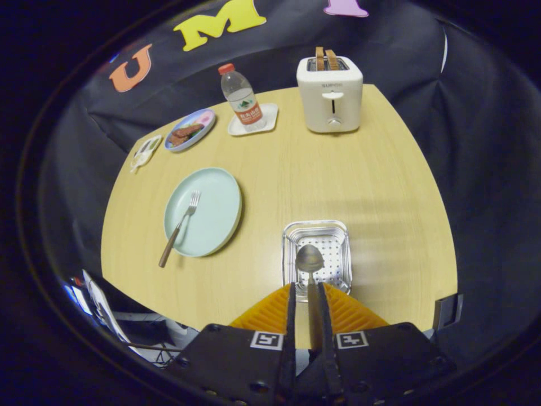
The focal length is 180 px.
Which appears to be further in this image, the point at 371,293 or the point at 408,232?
the point at 408,232

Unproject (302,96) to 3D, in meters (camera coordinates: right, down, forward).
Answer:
(0.049, -0.235, 0.289)

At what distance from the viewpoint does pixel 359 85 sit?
232mm

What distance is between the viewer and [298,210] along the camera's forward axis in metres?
0.324

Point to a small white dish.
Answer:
(146, 151)

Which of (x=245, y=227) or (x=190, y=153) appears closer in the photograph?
(x=245, y=227)

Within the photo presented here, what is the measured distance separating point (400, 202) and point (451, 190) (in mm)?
524

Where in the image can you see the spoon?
(309, 260)

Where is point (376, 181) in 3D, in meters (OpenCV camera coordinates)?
(0.200, -0.048, 0.302)

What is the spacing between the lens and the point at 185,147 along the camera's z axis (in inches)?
19.36

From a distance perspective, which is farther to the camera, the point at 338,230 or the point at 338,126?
the point at 338,126

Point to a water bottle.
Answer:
(242,99)

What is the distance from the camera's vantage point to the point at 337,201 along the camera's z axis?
31.0cm

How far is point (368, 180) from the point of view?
0.309 meters

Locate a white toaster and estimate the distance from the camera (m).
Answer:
(330,93), 0.257 m

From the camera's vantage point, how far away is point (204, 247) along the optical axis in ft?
1.114

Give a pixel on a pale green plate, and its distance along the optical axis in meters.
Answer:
(214, 214), 0.366 meters

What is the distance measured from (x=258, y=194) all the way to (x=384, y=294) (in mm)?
315

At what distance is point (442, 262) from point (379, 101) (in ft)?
1.724

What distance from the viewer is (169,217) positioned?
383 mm

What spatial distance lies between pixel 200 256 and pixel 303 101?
1.305 ft

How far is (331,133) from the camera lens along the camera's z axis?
0.381 metres

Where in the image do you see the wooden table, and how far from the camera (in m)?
(394,186), 0.288 m
